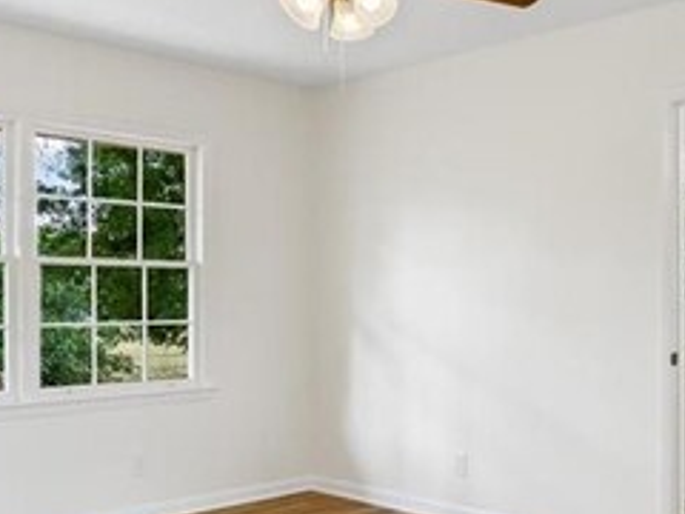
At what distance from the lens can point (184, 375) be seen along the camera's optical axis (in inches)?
223

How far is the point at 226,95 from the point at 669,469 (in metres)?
3.41

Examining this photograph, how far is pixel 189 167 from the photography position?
5.72m

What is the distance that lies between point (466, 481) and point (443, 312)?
37.7 inches

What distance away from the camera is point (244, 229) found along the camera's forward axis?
5861 mm

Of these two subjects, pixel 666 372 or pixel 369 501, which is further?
pixel 369 501

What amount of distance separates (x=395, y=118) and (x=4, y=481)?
2859 mm

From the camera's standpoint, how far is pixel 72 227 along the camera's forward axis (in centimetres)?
529

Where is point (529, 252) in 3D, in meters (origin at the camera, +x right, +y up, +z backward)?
(0.99, 0.02, -4.74)

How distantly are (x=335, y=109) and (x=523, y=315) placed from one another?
2.03 meters

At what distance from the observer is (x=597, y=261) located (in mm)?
4398

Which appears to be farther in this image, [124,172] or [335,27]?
[124,172]

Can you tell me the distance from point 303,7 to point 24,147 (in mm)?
2599

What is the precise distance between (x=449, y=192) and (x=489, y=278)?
1.89 feet

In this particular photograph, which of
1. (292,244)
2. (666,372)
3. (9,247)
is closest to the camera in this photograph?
(666,372)

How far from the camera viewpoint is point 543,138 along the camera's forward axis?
4.68 metres

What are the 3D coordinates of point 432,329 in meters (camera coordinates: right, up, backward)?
(0.54, -0.42, -5.31)

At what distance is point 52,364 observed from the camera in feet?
16.9

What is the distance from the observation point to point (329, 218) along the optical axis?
19.9 ft

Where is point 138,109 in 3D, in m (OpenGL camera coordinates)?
(-1.09, 0.81, -5.44)

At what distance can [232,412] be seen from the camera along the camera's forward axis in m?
5.75

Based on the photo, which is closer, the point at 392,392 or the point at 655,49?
the point at 655,49

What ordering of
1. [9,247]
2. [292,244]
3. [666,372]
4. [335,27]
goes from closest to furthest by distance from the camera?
1. [335,27]
2. [666,372]
3. [9,247]
4. [292,244]
